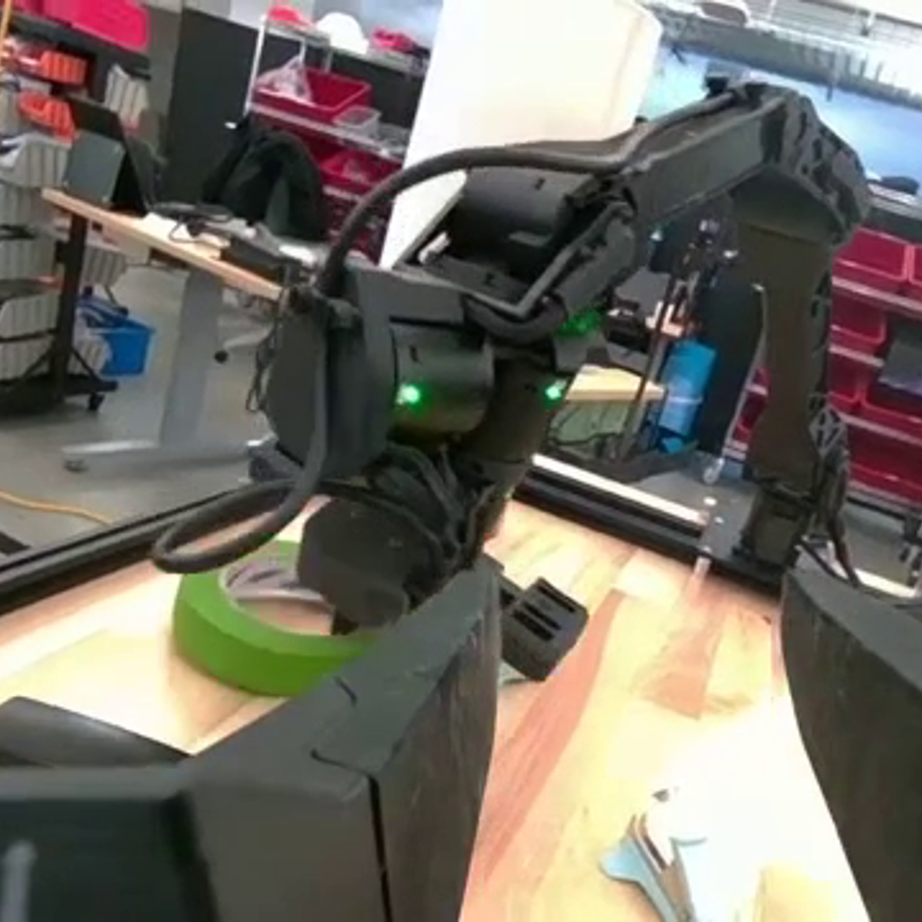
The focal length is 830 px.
What's the z-distance of the green tape roll from the camera, in inches? A rough figure will do. Say it as you would aloud. sixteen inches
hmm, the green tape roll... left of my hand or right? left
How far do you have to raise or lower the gripper, in its own frame, to point straight at the green tape roll, in inches? A rough figure will do. Say it as you would aloud. seven inches down
